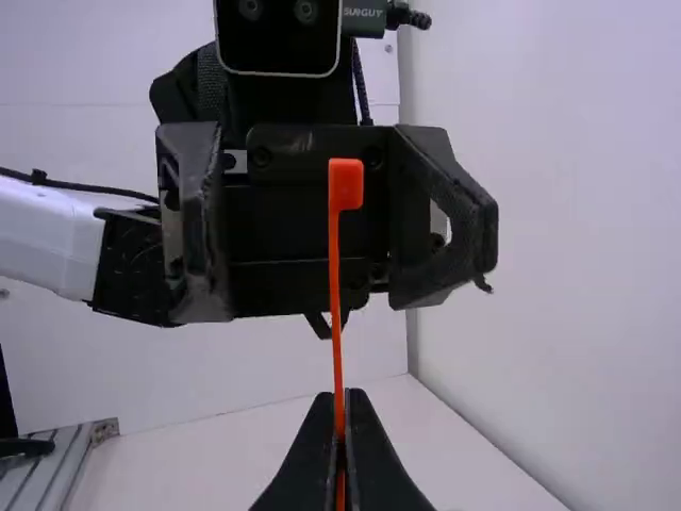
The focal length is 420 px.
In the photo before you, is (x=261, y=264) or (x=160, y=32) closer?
(x=261, y=264)

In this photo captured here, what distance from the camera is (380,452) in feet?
0.213

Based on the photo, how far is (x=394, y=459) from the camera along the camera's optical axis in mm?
63

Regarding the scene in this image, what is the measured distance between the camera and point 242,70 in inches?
6.08

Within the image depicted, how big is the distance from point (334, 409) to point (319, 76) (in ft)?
0.411

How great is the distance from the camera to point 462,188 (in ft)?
0.321

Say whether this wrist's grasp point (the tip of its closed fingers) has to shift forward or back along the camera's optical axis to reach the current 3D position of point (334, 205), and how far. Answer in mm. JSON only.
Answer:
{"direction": "back", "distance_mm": 18}

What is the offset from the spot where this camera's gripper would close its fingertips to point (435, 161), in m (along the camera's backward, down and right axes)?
(-0.020, -0.062, 0.025)

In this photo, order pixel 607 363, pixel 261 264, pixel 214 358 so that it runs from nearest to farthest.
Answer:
pixel 261 264, pixel 607 363, pixel 214 358

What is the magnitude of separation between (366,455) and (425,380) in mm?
943

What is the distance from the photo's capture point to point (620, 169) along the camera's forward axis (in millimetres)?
475

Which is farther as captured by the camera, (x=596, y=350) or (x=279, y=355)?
(x=279, y=355)

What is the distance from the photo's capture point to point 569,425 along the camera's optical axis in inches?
22.79

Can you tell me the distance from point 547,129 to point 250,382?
0.698m

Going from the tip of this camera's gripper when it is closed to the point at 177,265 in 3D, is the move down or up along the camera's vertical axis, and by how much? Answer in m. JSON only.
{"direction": "up", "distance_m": 0.033}

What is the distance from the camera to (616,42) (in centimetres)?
46.4

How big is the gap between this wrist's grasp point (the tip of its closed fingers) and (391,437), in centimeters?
71.1

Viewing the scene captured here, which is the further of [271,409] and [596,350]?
[271,409]

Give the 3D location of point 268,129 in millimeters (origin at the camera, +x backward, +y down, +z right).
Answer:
(-146, -46, -26)

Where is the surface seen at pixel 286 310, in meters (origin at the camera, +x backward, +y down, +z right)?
(-0.157, 0.019, -0.021)

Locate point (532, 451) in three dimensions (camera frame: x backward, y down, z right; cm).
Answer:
(-64.9, 30.1, 29.9)

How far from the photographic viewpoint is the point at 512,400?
0.684 meters

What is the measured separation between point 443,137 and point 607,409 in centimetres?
53.9

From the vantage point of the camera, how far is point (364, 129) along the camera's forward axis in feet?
0.503

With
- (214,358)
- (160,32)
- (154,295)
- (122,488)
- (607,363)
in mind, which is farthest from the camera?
(214,358)

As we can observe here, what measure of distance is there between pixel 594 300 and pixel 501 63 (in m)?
0.376

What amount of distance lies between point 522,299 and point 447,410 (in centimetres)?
30.0
